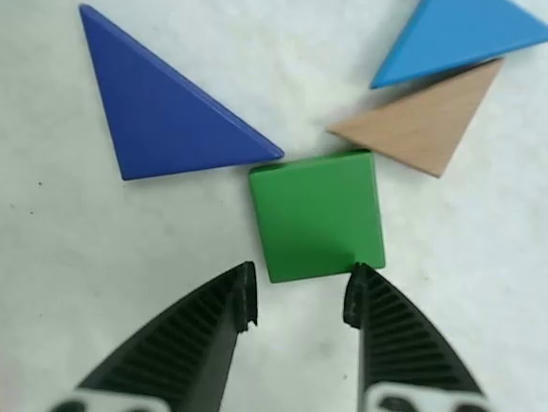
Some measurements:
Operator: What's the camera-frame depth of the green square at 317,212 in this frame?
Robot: 0.121 m
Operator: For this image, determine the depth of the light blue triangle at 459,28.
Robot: 0.103 m
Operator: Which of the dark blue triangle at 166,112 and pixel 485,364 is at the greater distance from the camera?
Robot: pixel 485,364
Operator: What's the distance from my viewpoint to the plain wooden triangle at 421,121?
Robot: 0.112 m
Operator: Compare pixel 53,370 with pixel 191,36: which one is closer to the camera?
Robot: pixel 191,36
